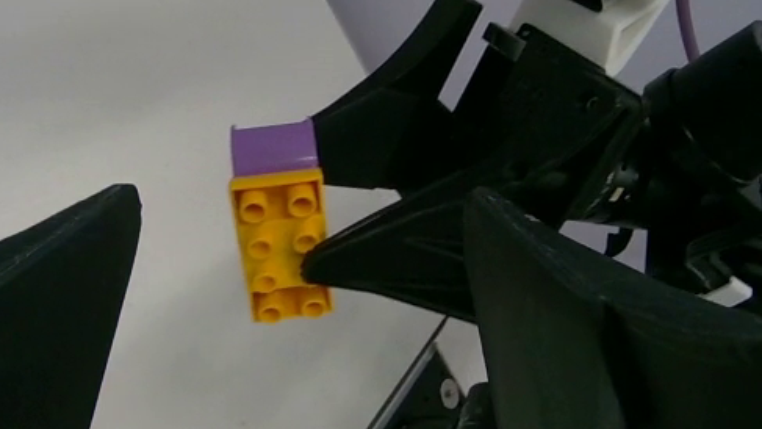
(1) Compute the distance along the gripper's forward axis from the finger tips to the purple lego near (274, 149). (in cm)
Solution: 5.4 cm
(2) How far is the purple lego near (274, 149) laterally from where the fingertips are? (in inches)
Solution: Left by 0.4 in
